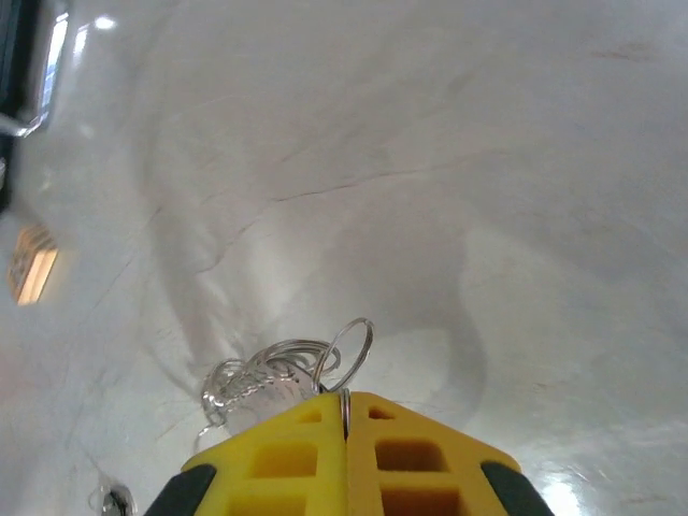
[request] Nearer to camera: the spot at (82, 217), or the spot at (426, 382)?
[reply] The spot at (426, 382)
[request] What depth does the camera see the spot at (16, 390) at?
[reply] 37.5 centimetres
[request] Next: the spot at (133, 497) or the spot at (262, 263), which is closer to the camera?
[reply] The spot at (262, 263)
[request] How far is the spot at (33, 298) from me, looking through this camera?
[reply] 32.9 centimetres
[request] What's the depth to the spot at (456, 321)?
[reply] 15.5 centimetres
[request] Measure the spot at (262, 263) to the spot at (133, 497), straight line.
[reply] 20.9 centimetres
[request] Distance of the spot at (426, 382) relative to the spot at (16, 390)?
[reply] 39.2 centimetres
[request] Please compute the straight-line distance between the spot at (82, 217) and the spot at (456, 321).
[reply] 26.0 centimetres
